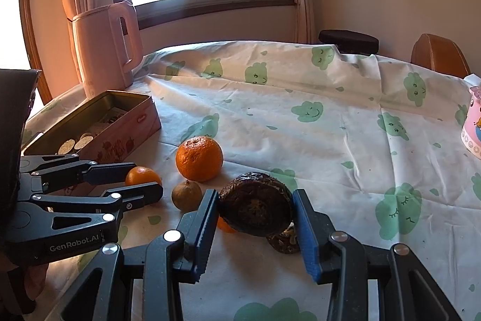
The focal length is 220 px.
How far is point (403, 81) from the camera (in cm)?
28.8
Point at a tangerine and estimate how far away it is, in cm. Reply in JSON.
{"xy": [199, 159], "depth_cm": 18.5}
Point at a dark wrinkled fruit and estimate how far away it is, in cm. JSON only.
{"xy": [255, 204], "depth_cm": 10.5}
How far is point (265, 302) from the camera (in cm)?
11.0
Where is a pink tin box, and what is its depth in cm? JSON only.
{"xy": [121, 120], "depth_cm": 22.2}
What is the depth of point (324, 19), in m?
2.14
